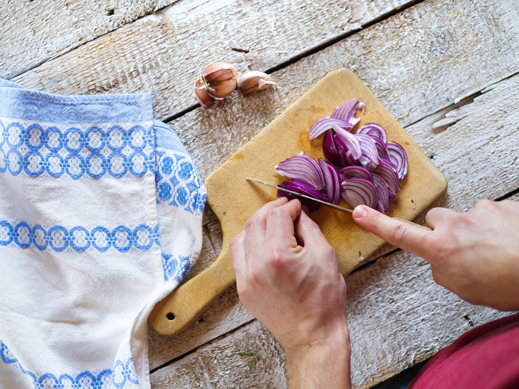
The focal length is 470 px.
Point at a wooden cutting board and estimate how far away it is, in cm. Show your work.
Pixel: (255, 195)
Opposite edges: (149, 318), (392, 118)
Size in pixels = sqrt((392 - 149)^2 + (318 - 118)^2) = 315 px
Real size ≈ 32.5 cm
Distance from the camera = focal length * real size / size in pixels = 470 * 32.5 / 315 = 48.5 cm
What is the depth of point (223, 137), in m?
0.51
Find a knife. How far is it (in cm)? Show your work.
Pixel: (326, 203)
Opposite edges: (245, 178), (430, 229)
Size in pixels = sqrt((430 - 245)^2 + (229 - 178)^2) = 192 px
Real size ≈ 19.0 cm
Distance from the camera = focal length * real size / size in pixels = 470 * 19.0 / 192 = 46.5 cm
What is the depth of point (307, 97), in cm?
49.5
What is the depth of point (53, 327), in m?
0.47
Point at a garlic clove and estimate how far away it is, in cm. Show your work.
Pixel: (254, 82)
Opposite edges: (237, 86), (271, 78)
Size in pixels = sqrt((271 - 237)^2 + (86 - 78)^2) = 35 px
Real size ≈ 3.6 cm
Distance from the camera = focal length * real size / size in pixels = 470 * 3.6 / 35 = 48.3 cm
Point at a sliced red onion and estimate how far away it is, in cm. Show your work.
Pixel: (331, 182)
Opposite edges: (320, 158), (337, 204)
Size in pixels = sqrt((337 - 320)^2 + (204 - 158)^2) = 49 px
Real size ≈ 5.0 cm
Distance from the camera = focal length * real size / size in pixels = 470 * 5.0 / 49 = 48.0 cm
